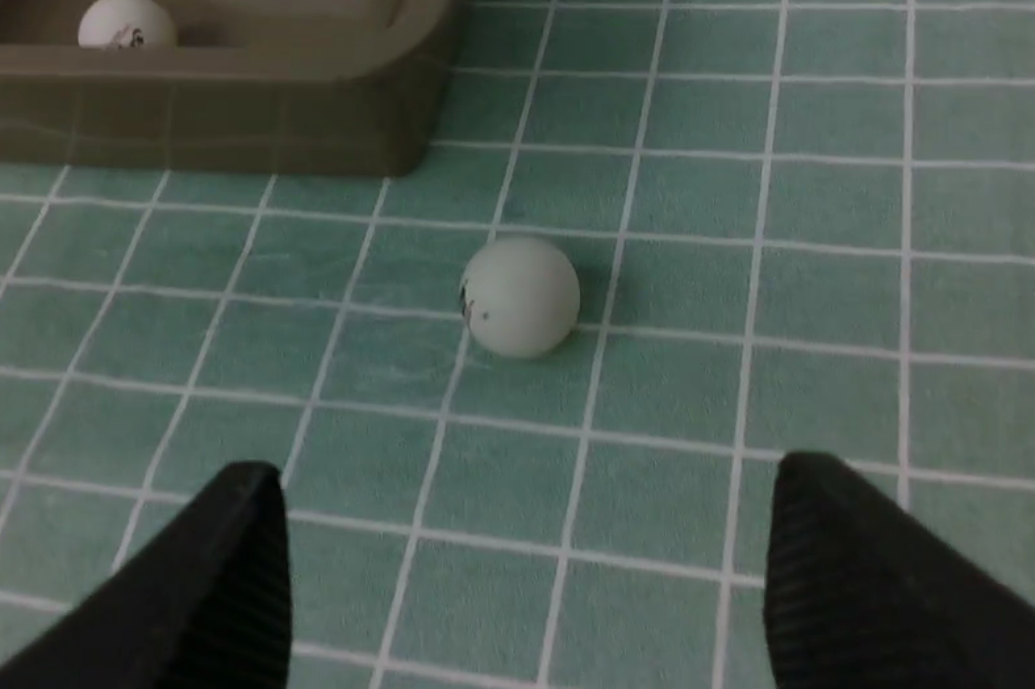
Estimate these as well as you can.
> Estimate the ball @ (520, 289)'s real width, not how big it looks in the image. I need it in centimeters. Tell me briefly.
Around 3.9 cm, I'd say.
